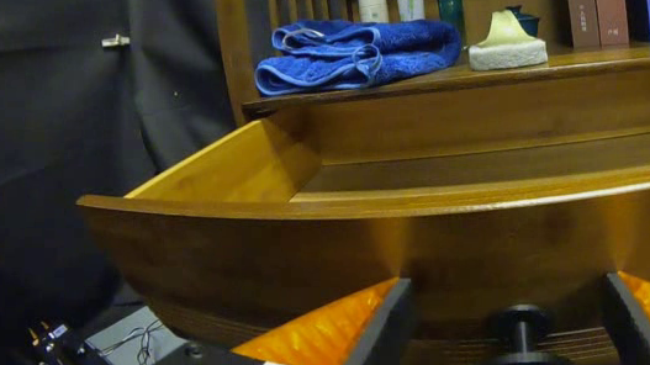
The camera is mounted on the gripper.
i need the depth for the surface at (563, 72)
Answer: Roughly 266 millimetres
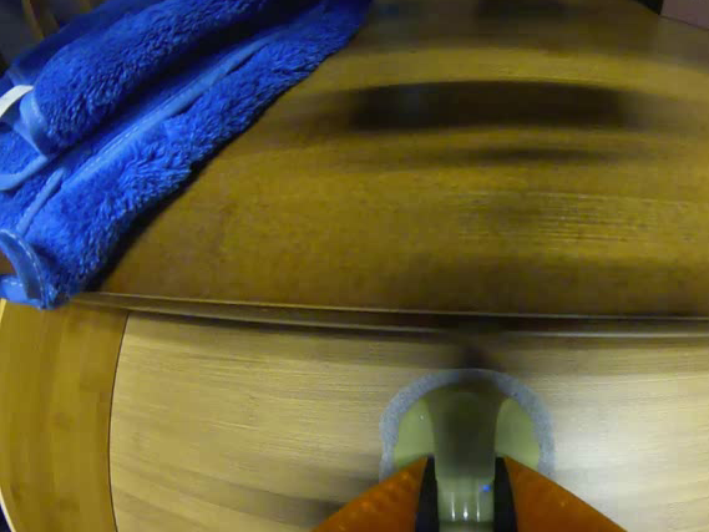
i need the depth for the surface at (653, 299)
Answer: Roughly 62 millimetres
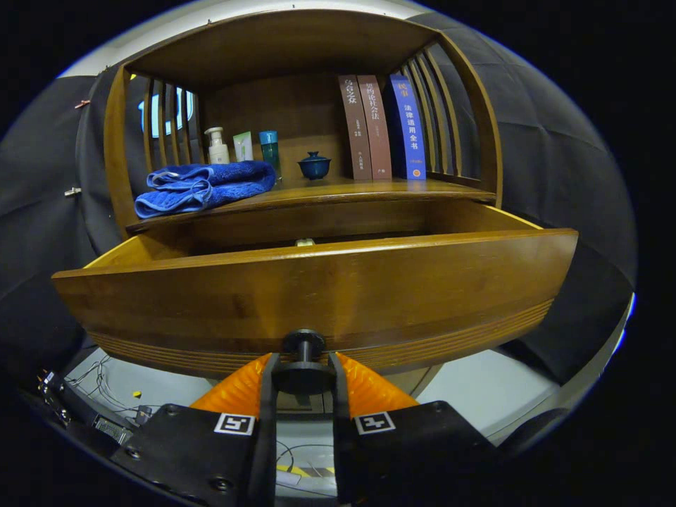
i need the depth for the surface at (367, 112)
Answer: Roughly 355 millimetres
